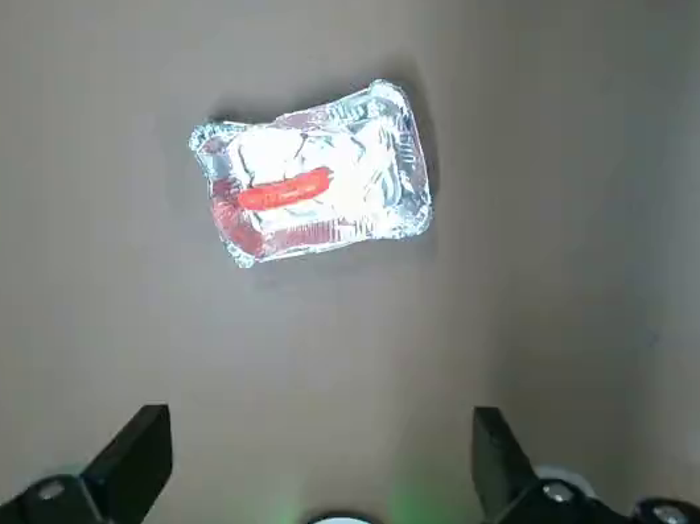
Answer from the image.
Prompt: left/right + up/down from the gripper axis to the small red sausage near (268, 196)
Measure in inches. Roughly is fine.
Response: 4 inches to the left / 2 inches up

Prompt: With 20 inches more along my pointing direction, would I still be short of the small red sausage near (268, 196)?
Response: nope

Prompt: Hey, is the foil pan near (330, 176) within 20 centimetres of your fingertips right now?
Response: nope

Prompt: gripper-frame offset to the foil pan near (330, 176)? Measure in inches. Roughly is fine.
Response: 1 inch to the left / 3 inches up / 16 inches forward

